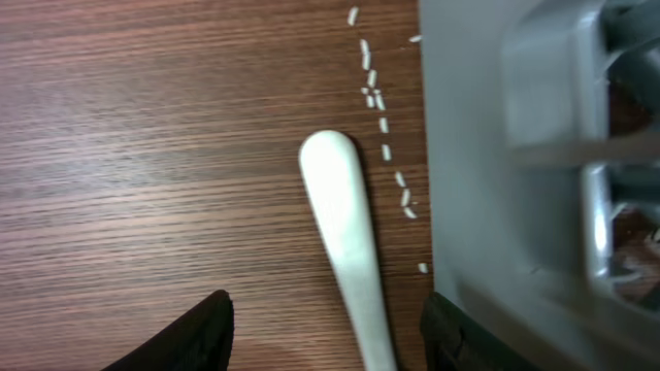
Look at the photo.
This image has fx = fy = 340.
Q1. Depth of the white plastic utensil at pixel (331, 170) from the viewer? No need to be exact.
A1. 13cm

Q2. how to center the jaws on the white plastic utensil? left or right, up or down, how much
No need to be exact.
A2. 0cm to the right / 2cm up

